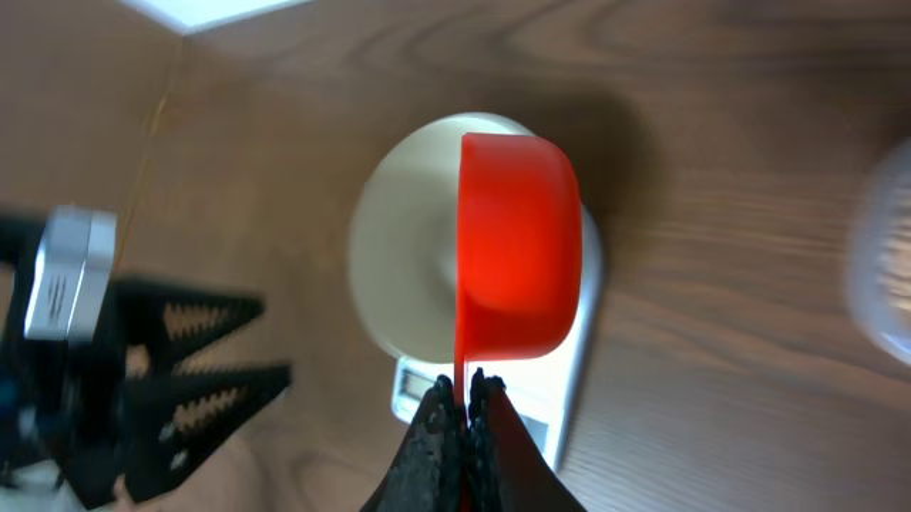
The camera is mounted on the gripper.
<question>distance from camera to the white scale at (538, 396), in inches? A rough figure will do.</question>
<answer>~13 inches.</answer>
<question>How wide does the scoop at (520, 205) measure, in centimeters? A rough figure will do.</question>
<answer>~3 centimeters.</answer>
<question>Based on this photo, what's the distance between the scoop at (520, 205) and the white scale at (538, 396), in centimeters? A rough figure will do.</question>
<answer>~26 centimeters.</answer>
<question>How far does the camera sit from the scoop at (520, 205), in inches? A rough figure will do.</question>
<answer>~4 inches.</answer>
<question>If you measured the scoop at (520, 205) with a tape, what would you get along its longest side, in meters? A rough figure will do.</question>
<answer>~0.05 meters.</answer>
